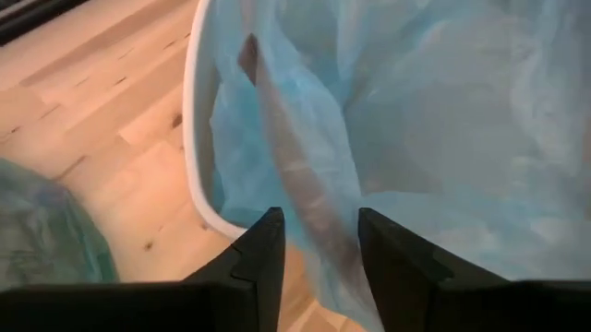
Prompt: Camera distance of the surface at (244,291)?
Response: approx. 5.2 centimetres

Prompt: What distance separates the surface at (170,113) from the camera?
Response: approx. 42.2 centimetres

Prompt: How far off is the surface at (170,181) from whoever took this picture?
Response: approx. 39.8 centimetres

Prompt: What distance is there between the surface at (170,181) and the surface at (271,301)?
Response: approx. 36.0 centimetres

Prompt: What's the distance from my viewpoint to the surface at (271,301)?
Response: approx. 7.8 centimetres

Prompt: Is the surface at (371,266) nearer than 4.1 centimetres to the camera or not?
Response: no

